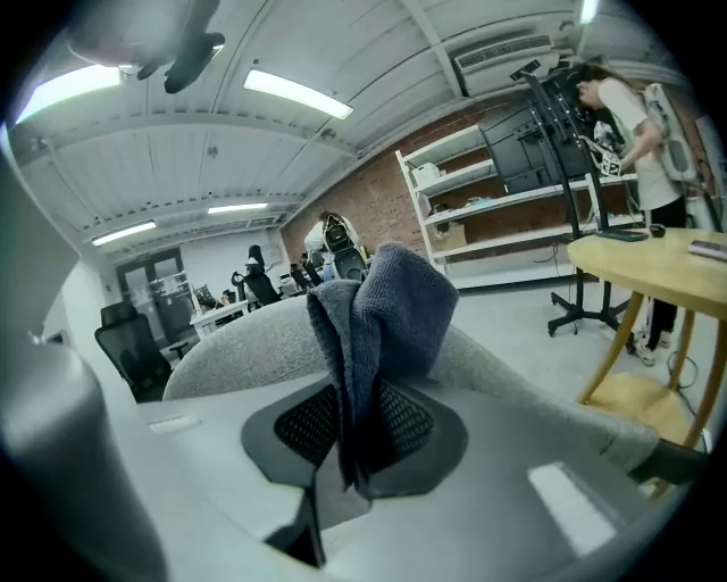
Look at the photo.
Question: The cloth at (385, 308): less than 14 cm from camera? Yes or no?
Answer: yes

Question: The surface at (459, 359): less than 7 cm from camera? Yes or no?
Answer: no

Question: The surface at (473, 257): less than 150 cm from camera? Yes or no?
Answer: no

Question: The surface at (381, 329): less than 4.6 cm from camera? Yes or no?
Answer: no

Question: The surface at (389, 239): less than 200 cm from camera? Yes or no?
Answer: no

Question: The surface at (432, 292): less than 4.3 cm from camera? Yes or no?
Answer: no

